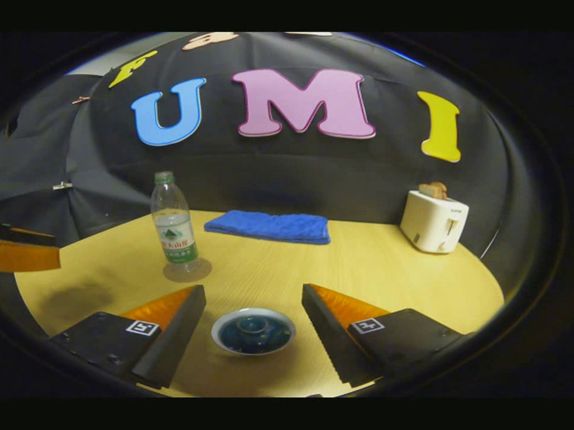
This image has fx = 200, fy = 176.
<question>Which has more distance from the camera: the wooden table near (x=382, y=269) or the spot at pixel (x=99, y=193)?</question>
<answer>the spot at pixel (x=99, y=193)</answer>
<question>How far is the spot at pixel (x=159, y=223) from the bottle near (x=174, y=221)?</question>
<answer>3 centimeters</answer>
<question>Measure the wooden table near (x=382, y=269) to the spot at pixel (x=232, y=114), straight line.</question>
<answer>60 centimeters</answer>
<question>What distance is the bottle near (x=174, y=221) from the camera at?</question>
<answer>26 centimeters</answer>
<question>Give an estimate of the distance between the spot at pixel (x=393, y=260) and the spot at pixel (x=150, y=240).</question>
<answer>62 centimeters</answer>
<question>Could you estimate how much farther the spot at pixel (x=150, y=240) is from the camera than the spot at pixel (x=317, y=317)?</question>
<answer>30 centimeters</answer>
